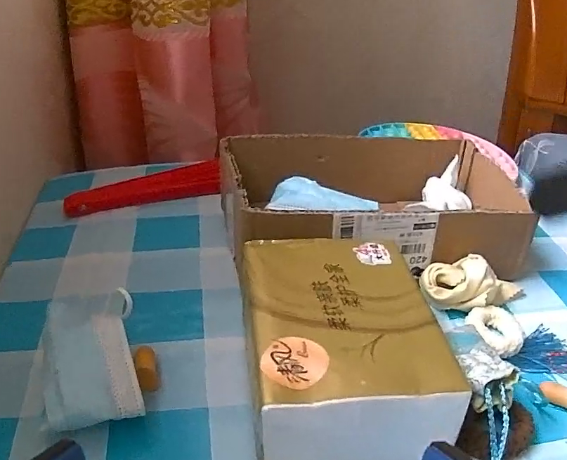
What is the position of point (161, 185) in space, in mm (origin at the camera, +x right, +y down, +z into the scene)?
(-113, -44, 485)

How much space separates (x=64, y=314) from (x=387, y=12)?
43.82 inches

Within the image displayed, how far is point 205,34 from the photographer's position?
570mm

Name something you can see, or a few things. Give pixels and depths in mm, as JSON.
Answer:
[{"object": "open brown cardboard box", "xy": [372, 216], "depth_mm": 335}, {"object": "blue-checked tablecloth", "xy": [161, 244], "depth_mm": 417}, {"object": "folded blue face mask", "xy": [91, 371], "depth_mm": 248}]

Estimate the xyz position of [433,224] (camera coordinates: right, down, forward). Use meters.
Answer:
(0.101, -0.006, 0.345)

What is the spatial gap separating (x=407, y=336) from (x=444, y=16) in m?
1.153

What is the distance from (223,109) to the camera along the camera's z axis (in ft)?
2.311

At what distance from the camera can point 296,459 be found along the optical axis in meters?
0.215

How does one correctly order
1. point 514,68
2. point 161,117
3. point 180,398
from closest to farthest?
point 180,398 < point 161,117 < point 514,68

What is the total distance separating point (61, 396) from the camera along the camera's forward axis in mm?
236

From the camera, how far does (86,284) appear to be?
36.7 centimetres

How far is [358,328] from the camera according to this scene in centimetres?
23.9

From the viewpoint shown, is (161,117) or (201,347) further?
(161,117)

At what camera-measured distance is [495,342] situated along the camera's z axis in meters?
0.303

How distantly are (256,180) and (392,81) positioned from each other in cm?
90.9

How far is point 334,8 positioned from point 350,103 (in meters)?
0.243

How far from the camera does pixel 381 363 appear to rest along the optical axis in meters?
0.220

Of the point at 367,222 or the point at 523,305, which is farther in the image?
the point at 523,305
